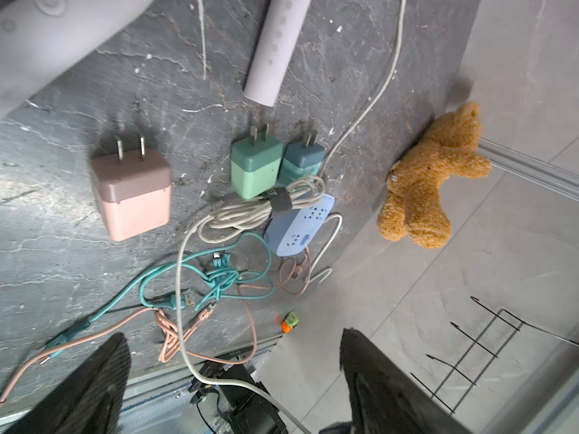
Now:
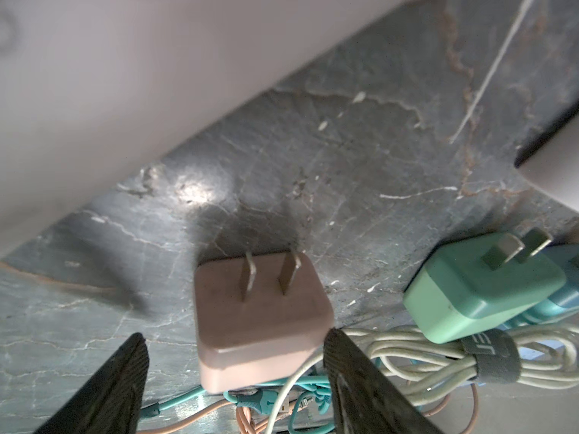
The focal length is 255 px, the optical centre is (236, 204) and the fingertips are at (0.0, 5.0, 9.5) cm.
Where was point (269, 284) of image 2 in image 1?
[134, 158]
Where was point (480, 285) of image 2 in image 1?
[247, 152]
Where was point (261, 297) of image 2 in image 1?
[131, 163]
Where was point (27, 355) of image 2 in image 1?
out of view
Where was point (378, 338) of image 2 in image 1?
[222, 210]
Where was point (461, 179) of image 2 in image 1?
[221, 99]
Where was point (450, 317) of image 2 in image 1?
[244, 177]
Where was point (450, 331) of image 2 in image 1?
[248, 186]
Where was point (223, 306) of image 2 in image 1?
[110, 170]
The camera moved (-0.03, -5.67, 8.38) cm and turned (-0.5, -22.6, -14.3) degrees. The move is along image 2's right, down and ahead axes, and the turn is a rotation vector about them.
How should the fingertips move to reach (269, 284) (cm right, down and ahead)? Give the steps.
In image 1: (134, 158)
Lens distortion: small
With the camera's turn undone = (134, 158) rotated by (0.5, 22.6, 14.3) degrees = (252, 148)
Disparity in y = 148 − 284 = -136 px
Pixels from centre = 148 − 204 = -56 px
Depth = (focal length × move down − pixels from centre × move ahead) / disparity = (255 × (-5.67) − (-56) × 8.38) / (-136) = (-1445.85 − (-469.28)) / (-136) = -976.57 / (-136) = 7.2 cm
Right of the camera ≈ 0.9 cm
Down from the camera ≈ 2.1 cm
From the fingertips = (right, down, depth) − fingertips = (0.9, 2.1, 7.2) − (0.0, 5.0, 9.5) = (0.9, -2.9, -2.3) cm
Would closing now pinch that exact spot? no
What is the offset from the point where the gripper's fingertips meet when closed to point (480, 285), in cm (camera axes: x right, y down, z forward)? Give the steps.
In image 1: (247, 152)
Lens distortion: small, but non-square pixels can throw off triangulation
Estimated depth ≈ 10.1 cm
Right of the camera ≈ 9.7 cm
Down from the camera ≈ 3.0 cm
From the fingertips = (right, down, depth) − fingertips = (9.7, 3.0, 10.1) − (0.0, 5.0, 9.5) = (9.7, -2.0, 0.6) cm
Would closing now pinch that exact spot? no
